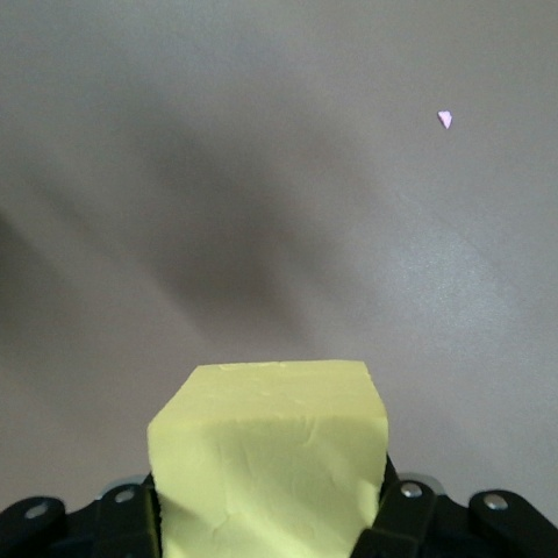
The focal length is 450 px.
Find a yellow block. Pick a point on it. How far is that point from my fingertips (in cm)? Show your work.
Where the fingertips would meet: at (280, 444), depth: about 16.4 cm
Yellow block: at (269, 450), depth: about 11.3 cm
Ahead = object depth - fingertip depth = 11.3 - 16.4 = -5.1 cm
Right of the fingertips: about 0.1 cm
Down from the fingertips: about -1.7 cm
Distance = sqrt(ahead^2 + right^2 + down^2) = sqrt((-5.1)^2 + 0.1^2 + (-1.7)^2) = 5.4 cm
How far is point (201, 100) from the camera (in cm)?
27.9
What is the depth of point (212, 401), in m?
0.12
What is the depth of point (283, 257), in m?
0.29
